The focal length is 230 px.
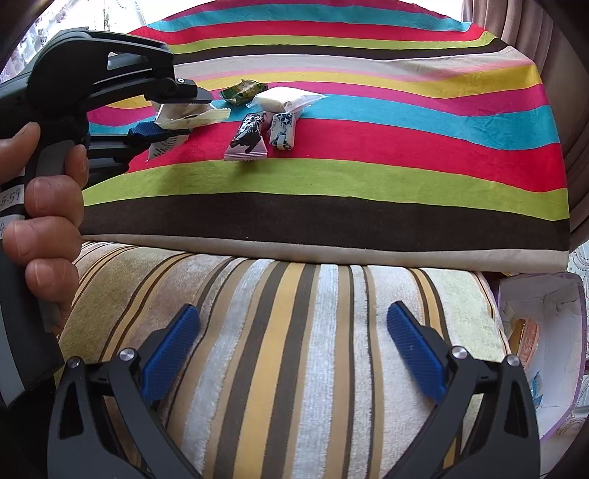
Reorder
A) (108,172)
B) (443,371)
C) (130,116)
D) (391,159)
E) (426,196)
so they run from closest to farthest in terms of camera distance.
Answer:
(443,371) → (108,172) → (426,196) → (391,159) → (130,116)

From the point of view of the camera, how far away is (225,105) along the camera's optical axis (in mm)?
256

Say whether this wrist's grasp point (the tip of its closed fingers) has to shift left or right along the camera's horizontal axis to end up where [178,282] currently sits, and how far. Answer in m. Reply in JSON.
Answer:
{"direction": "left", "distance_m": 0.072}

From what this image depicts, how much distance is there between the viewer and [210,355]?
0.09 m

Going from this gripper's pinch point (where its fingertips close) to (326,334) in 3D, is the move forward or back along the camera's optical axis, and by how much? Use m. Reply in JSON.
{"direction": "back", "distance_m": 0.032}

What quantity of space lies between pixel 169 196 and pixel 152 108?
246mm

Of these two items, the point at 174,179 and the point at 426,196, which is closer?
the point at 426,196

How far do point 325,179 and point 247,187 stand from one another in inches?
2.67

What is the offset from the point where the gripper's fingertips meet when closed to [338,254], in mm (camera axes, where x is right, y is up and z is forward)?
(30, 28, 29)

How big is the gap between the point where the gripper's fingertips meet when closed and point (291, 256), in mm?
42

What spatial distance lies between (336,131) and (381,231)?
12.3 cm

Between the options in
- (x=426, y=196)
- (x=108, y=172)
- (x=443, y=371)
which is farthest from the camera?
(x=426, y=196)

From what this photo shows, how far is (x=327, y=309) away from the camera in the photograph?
110mm

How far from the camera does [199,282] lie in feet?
0.41

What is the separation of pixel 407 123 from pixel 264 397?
29.4 centimetres

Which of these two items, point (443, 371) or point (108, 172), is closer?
point (443, 371)

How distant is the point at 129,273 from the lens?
12.8 centimetres

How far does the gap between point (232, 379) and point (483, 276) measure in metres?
0.21

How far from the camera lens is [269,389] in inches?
3.05

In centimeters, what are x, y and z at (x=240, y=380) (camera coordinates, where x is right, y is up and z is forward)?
(-2.2, -5.7, 8.0)

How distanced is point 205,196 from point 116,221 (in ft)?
0.37

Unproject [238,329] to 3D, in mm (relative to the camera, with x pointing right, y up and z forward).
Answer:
(-26, -41, 100)

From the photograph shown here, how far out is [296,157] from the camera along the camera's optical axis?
0.660 ft

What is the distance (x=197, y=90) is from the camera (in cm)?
13.2

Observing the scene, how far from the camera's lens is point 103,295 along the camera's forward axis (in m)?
0.11

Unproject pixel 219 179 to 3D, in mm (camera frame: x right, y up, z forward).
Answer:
(-68, 58, 196)

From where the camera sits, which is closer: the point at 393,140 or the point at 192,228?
the point at 192,228
